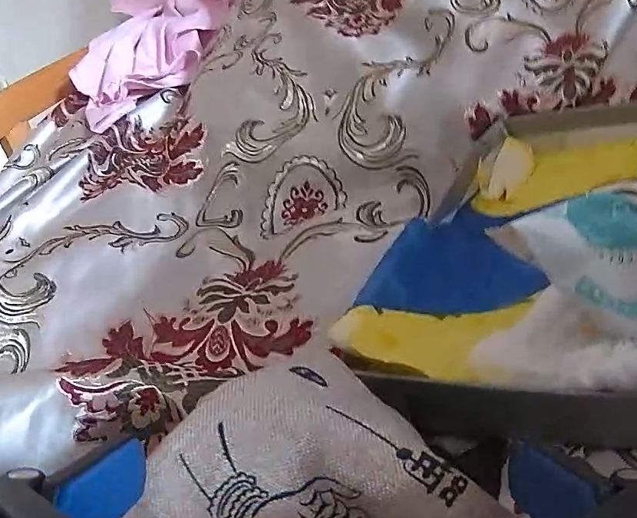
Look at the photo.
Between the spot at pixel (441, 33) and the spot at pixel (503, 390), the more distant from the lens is the spot at pixel (441, 33).
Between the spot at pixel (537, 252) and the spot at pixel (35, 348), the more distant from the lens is the spot at pixel (35, 348).
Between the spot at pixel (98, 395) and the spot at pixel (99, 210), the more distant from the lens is the spot at pixel (99, 210).
